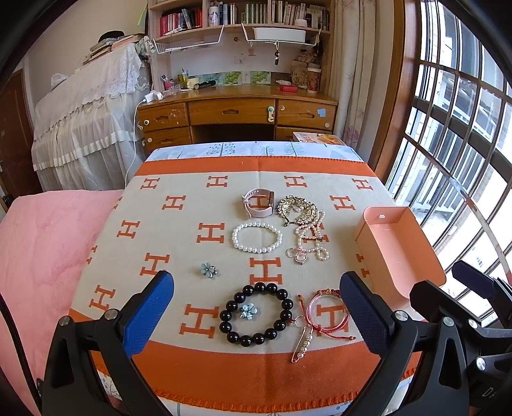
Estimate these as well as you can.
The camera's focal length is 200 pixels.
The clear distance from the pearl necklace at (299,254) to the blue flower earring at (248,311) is 96mm.
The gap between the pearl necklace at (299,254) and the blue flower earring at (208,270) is 109mm.
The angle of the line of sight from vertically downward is 47 deg.
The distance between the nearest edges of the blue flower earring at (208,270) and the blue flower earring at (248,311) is 66mm.
